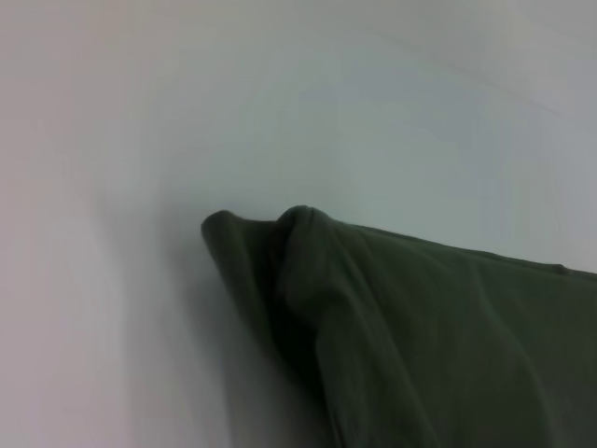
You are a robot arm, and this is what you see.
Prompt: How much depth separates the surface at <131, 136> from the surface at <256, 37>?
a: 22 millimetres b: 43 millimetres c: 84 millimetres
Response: c

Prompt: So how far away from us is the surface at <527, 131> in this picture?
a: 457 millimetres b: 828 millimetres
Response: a

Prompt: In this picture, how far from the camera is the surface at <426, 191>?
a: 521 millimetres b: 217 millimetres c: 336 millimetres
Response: c

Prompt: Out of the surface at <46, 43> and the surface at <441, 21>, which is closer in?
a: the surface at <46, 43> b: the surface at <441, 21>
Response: a

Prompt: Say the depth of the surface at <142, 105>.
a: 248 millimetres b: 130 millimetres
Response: a

